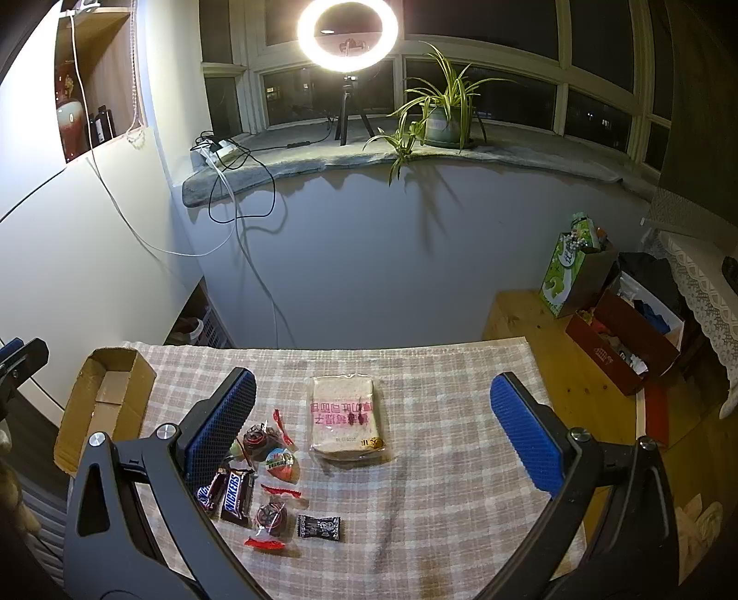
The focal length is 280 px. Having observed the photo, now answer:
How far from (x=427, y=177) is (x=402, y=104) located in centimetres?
75.8

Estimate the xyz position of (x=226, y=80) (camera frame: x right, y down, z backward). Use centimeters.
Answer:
(-64.7, -94.7, -88.1)

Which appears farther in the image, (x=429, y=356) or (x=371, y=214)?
(x=371, y=214)

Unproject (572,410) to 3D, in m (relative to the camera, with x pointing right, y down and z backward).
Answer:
(0.493, 0.289, -0.520)

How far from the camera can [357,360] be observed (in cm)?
41.2

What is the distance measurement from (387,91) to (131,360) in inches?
54.88

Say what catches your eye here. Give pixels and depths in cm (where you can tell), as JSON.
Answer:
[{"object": "cardboard box", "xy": [103, 406]}, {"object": "checked desk", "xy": [437, 508], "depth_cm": 24.3}, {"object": "wrapped bread", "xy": [346, 418], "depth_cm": 31.2}]

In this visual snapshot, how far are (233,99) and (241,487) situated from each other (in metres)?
1.432

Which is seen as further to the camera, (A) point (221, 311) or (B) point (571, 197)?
(A) point (221, 311)

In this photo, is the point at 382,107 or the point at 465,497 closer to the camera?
the point at 465,497

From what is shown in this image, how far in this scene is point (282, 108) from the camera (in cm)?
114.3

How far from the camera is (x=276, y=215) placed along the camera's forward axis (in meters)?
0.699

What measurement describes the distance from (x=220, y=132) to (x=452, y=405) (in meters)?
1.304

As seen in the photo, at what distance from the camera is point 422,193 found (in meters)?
0.662

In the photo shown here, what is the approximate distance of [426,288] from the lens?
2.792 ft

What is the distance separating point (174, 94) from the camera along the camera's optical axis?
0.524 m

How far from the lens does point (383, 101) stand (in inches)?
44.73

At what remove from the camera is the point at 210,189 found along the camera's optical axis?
62.9cm
